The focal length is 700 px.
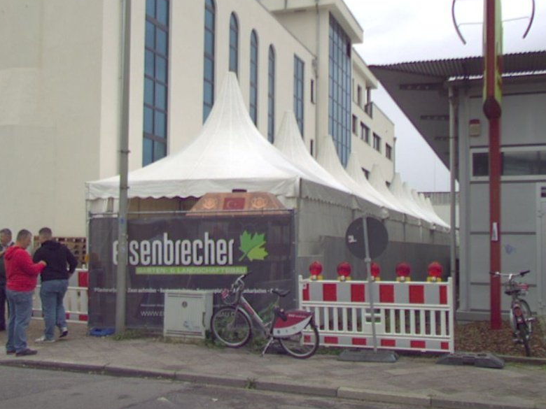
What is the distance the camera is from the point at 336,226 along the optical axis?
17046 mm

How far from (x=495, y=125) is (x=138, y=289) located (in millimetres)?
7967

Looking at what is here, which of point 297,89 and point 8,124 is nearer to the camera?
point 8,124

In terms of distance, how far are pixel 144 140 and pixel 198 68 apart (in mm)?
4730

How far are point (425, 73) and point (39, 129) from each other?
1024 centimetres

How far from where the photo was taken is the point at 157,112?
2140 centimetres

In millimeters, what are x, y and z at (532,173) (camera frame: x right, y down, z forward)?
(5061, -591, 14264)

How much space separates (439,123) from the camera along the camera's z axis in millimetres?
18767

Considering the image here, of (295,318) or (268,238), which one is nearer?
(295,318)

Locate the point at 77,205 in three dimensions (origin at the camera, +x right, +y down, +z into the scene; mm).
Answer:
(-5214, 14, 18217)

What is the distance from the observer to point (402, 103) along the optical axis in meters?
17.0

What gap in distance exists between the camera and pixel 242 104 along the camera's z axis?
17.3 m

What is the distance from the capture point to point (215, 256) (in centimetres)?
1088

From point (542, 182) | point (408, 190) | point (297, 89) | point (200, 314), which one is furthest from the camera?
point (408, 190)

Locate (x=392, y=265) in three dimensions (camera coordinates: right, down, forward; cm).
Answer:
(379, 190, 2289)

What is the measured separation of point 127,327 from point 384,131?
174 feet

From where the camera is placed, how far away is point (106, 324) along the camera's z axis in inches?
437

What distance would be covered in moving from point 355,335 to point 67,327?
16.3 ft

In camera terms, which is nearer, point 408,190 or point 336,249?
point 336,249

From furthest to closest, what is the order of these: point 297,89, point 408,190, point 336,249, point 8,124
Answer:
point 408,190, point 297,89, point 8,124, point 336,249

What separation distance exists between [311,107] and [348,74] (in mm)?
8136

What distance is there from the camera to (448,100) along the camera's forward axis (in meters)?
15.0

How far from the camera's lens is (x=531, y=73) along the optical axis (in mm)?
14010
